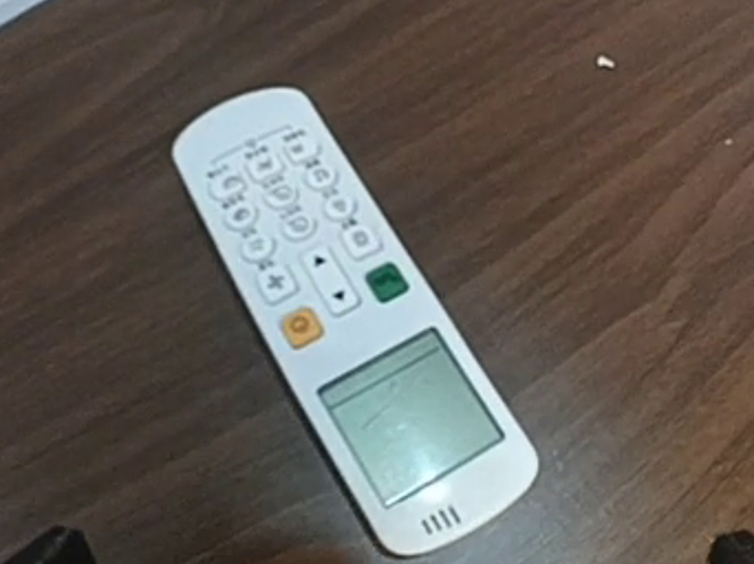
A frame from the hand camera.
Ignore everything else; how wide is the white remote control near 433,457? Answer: 1.8 in
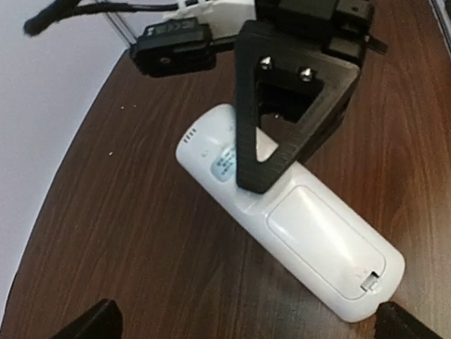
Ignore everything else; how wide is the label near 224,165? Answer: 0.6 in
